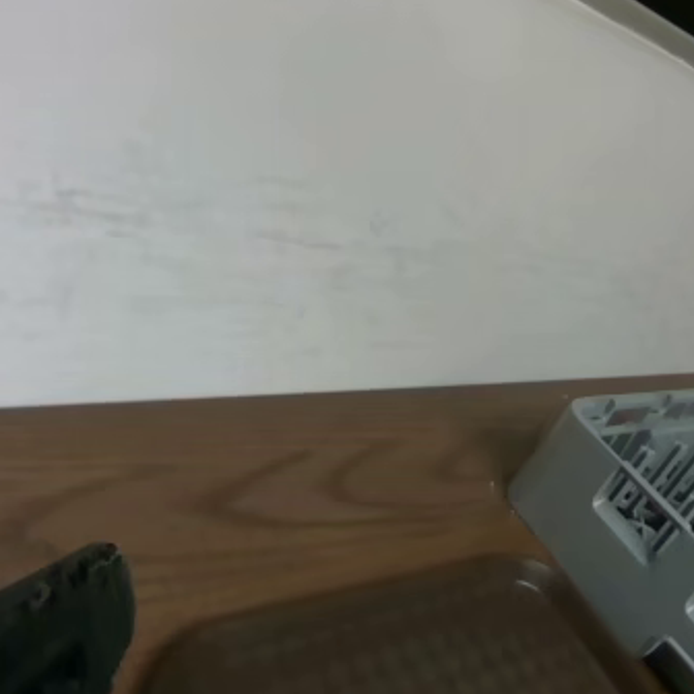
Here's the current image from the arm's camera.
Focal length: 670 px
**Question:** Up or down in my own frame, to aim at the brown tray at 465,641?
**Answer:** down

